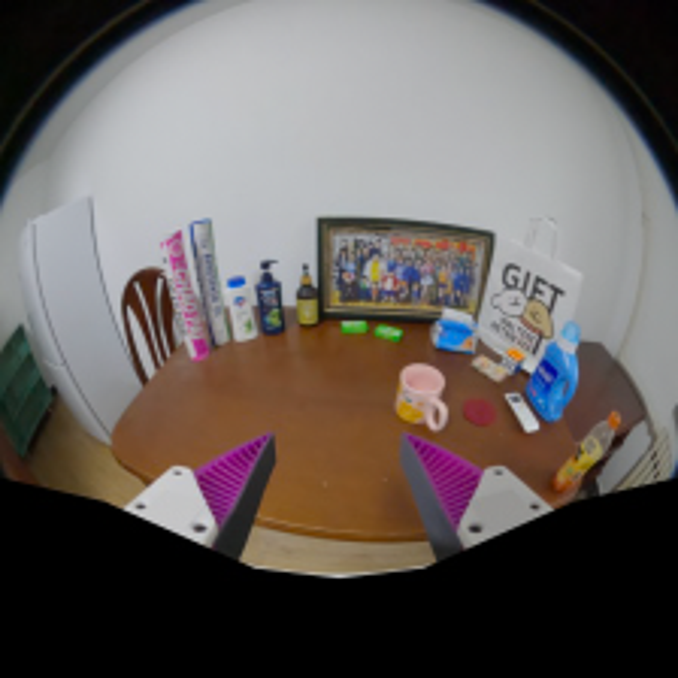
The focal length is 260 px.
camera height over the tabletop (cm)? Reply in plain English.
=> It's 45.1cm up.
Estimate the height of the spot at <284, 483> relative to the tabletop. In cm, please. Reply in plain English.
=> It's 0.0cm up.
